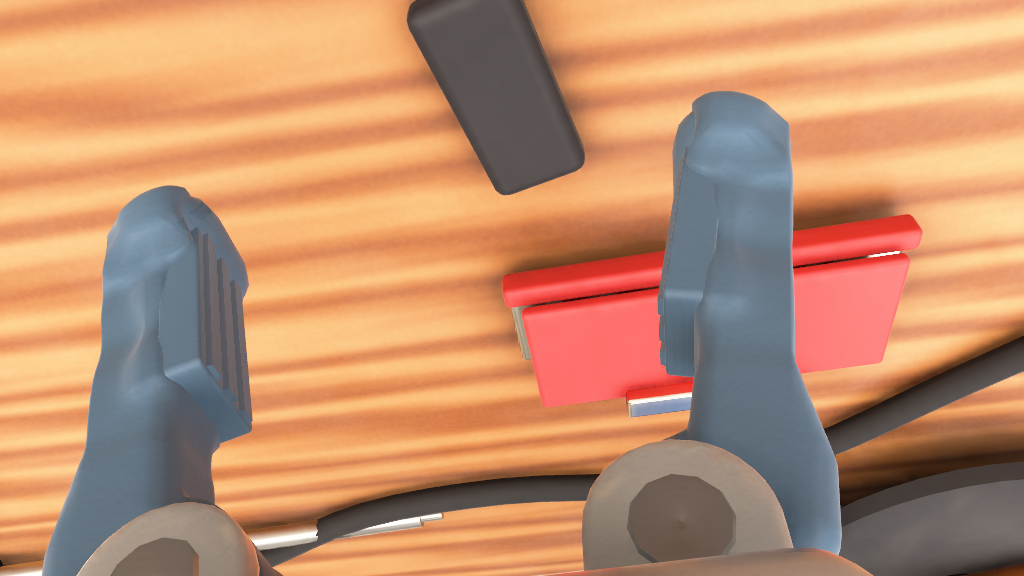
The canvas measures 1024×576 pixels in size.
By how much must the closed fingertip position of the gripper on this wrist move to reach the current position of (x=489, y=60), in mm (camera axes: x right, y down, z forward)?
(5, -41, 60)

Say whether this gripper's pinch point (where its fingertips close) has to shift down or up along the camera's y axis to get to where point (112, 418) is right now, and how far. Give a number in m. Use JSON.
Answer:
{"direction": "down", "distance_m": 0.031}

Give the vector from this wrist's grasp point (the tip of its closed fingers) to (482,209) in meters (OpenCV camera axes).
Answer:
(0.001, -0.009, 0.108)

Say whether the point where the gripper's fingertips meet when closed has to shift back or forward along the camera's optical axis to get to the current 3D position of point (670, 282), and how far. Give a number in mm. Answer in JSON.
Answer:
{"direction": "back", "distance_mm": 34}

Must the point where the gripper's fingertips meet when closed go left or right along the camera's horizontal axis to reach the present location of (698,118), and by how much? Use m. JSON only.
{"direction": "right", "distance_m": 0.037}

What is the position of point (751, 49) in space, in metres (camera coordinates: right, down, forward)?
(0.064, -0.064, 0.195)

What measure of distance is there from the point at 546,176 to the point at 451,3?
55mm

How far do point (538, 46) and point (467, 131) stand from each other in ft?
0.10

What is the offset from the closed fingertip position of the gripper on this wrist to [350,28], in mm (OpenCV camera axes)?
(-31, -51, 66)

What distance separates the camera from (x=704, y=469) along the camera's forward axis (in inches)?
2.68

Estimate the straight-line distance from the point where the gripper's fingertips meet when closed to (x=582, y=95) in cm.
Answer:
9.5

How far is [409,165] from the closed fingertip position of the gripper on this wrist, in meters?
0.10

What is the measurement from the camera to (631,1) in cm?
18.5

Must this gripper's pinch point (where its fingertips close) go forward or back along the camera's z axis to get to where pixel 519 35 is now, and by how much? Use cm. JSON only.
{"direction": "forward", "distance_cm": 5.6}

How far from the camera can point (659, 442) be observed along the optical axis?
0.07 metres

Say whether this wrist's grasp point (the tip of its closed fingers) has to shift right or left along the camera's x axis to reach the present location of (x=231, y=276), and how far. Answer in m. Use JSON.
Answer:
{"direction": "left", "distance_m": 0.035}

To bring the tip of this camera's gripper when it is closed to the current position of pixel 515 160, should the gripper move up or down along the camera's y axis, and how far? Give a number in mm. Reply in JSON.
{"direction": "up", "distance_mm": 19}

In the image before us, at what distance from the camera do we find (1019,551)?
34.1 cm

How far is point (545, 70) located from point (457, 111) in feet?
0.08

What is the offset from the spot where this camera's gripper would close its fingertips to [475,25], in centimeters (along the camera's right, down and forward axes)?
(0.2, -4.7, 5.4)
